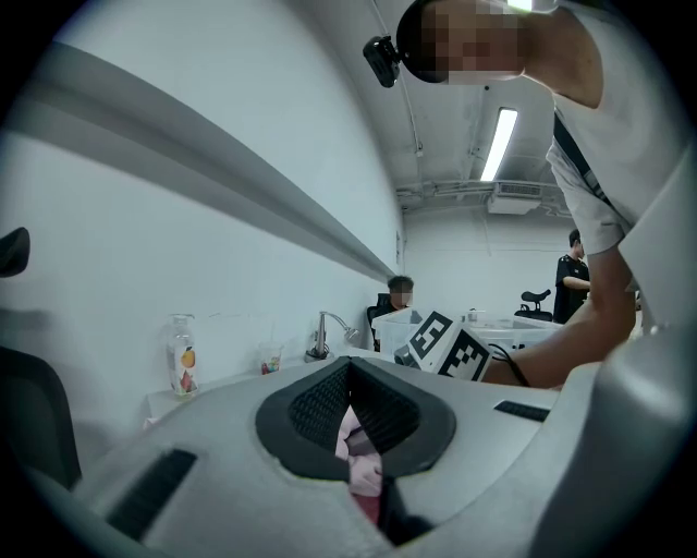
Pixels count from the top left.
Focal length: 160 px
> farther from camera: point 352,152 or point 293,164? Use a full sentence.
Between point 352,152 and point 293,164, the object deeper in the scene is point 352,152.
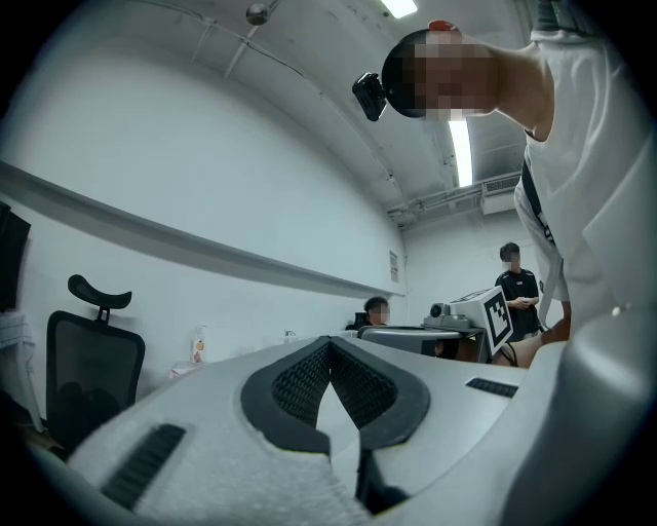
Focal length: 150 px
> farther from camera: point 465,235 or point 309,118? Use a full sentence.
Between point 465,235 and point 309,118, the object deeper in the scene is point 465,235.
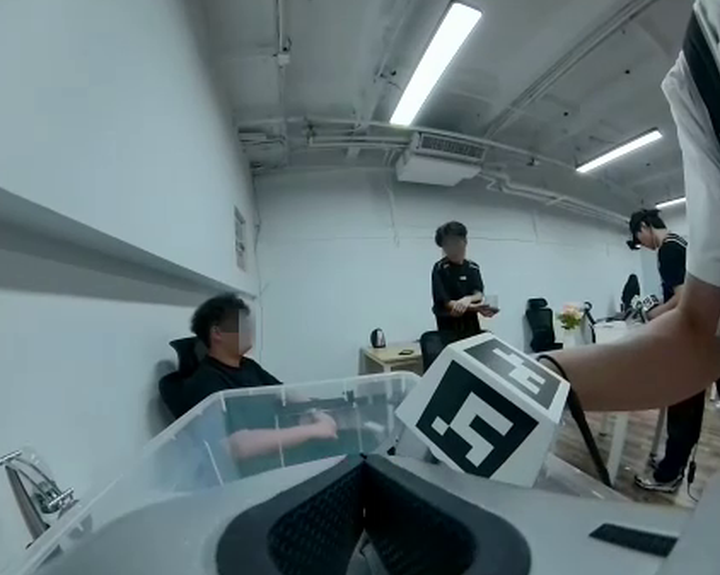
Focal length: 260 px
> farther from camera: point 473,205 or point 307,278? Use a full sentence.
Between point 473,205 and point 307,278, the object deeper in the scene is point 473,205.
